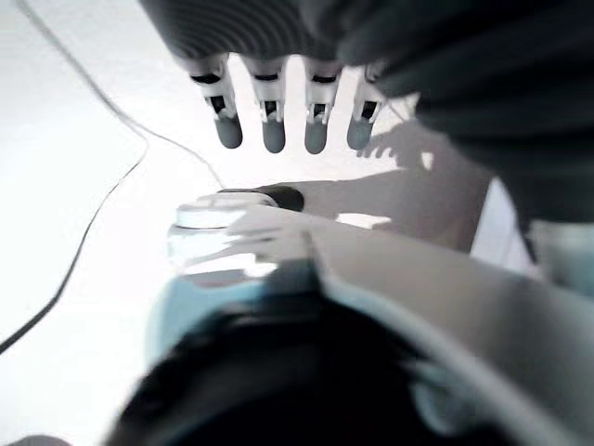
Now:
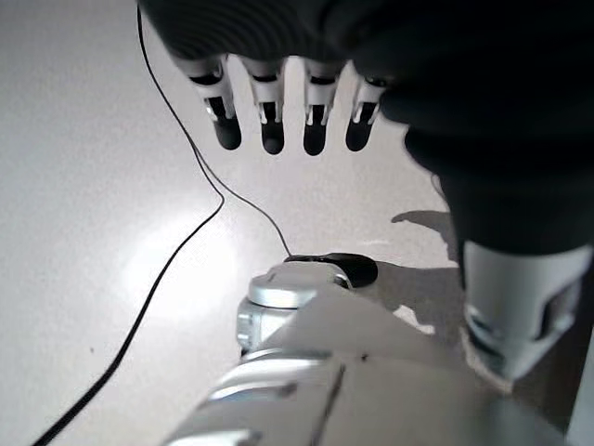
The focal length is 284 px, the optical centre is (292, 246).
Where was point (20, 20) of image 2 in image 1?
out of view
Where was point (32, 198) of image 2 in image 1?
out of view
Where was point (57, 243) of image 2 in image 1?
out of view
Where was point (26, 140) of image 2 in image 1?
out of view
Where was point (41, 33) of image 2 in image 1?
out of view
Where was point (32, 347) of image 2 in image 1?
out of view
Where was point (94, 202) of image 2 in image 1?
out of view
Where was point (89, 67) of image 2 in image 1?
out of view
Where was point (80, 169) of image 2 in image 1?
out of view
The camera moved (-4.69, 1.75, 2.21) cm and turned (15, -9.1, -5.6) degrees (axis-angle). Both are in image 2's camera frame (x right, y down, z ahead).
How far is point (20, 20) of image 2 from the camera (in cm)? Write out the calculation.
In image 1: out of view, so can't triangulate
Depth ≈ 70.4 cm
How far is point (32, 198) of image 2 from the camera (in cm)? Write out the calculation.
In image 1: out of view, so can't triangulate
Depth ≈ 61.7 cm
